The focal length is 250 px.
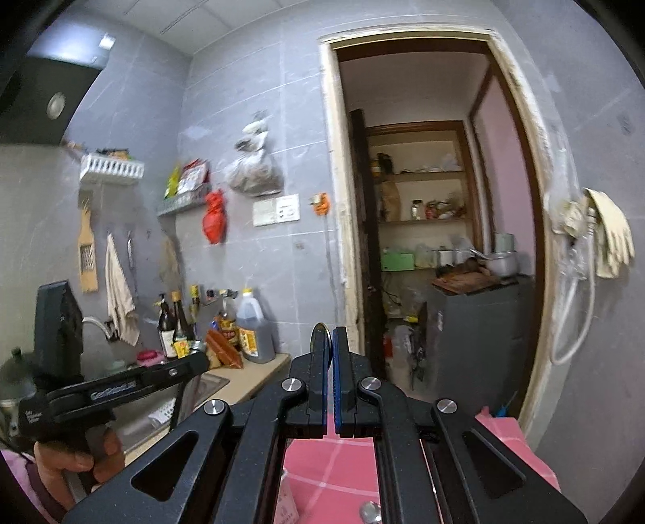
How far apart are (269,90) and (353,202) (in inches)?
22.41

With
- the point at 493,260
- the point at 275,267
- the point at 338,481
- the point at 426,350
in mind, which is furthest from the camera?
the point at 426,350

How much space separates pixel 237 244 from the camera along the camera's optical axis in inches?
34.22

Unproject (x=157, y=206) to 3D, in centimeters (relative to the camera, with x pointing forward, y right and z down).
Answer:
(86.3, -71.1, -28.3)

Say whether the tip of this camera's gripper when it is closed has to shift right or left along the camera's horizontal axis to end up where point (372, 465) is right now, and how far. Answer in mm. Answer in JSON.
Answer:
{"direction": "right", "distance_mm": 83}

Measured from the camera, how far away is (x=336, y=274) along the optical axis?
76.8 cm

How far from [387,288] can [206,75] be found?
1.979m

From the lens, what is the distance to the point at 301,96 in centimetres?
72.7

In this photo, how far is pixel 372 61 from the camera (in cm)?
130.2

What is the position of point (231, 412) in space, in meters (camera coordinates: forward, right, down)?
(0.067, -0.030, 0.045)

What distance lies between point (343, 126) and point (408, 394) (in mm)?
1735

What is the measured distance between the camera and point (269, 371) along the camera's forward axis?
2.405 feet

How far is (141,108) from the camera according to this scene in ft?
2.249

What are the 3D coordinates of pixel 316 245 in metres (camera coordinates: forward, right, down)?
(0.776, -0.024, -0.084)

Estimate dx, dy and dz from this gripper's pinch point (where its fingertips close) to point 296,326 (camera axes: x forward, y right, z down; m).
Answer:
(0.702, -0.094, 0.148)

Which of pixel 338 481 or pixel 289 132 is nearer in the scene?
pixel 338 481

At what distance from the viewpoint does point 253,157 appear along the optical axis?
0.722m

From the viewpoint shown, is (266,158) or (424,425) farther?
(266,158)

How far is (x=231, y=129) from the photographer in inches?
32.69

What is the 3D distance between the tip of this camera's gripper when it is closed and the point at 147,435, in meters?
0.566

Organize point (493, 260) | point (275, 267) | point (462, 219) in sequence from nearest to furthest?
point (275, 267)
point (493, 260)
point (462, 219)

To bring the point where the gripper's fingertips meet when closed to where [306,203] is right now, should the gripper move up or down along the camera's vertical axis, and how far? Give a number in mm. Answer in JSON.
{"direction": "up", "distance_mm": 255}

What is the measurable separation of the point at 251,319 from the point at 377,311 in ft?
3.251

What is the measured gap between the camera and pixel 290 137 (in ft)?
2.487

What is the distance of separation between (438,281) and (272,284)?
2.895 feet

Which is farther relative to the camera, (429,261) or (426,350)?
(429,261)

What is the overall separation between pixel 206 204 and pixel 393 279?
1.560 m
